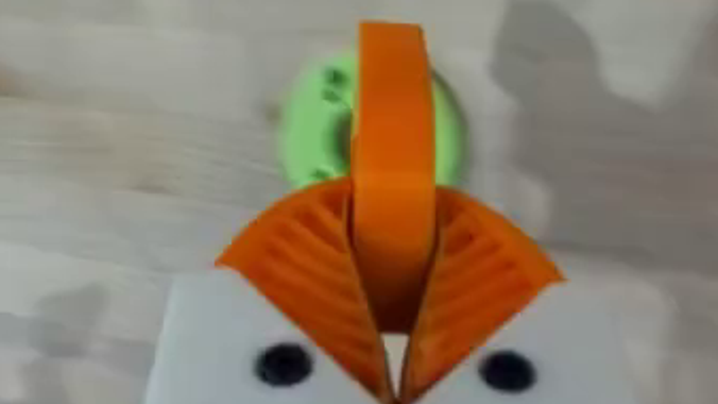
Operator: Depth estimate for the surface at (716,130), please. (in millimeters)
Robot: 339 millimeters.
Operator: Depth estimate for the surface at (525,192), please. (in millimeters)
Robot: 373 millimeters.
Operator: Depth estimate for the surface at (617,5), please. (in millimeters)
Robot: 341 millimeters.
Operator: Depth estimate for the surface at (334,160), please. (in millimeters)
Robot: 380 millimeters.
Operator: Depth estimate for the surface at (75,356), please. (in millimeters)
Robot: 490 millimeters.
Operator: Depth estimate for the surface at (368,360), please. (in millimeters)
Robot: 152 millimeters.
